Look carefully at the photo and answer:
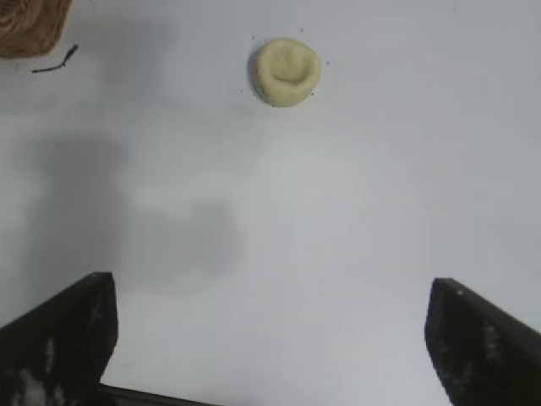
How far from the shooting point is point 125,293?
35.3 centimetres

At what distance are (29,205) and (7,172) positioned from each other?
0.04 metres

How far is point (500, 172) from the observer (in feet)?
1.26

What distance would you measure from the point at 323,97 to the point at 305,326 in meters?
0.20

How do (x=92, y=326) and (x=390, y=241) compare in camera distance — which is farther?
(x=390, y=241)

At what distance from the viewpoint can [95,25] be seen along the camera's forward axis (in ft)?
1.40

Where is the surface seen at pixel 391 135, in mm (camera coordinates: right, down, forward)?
(107, -52, 393)

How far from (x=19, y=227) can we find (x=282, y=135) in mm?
238

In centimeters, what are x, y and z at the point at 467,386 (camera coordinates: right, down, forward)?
(4.5, 4.5, 10.2)

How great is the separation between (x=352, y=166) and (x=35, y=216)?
27.6cm

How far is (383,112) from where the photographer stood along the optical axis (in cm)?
40.0

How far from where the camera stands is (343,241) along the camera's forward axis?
0.37 metres

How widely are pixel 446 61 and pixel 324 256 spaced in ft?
0.73

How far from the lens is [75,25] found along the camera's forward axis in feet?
1.40

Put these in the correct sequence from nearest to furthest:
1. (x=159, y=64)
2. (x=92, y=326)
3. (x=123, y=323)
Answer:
(x=92, y=326) < (x=123, y=323) < (x=159, y=64)

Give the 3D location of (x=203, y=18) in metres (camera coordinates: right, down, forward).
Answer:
(-0.069, -0.173, 0.431)

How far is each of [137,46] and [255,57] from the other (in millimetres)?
115

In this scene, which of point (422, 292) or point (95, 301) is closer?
point (95, 301)

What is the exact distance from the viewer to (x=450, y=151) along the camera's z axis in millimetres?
389

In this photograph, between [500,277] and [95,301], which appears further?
[500,277]

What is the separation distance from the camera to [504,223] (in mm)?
370

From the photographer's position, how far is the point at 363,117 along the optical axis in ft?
1.31

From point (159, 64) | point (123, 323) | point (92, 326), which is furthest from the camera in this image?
point (159, 64)
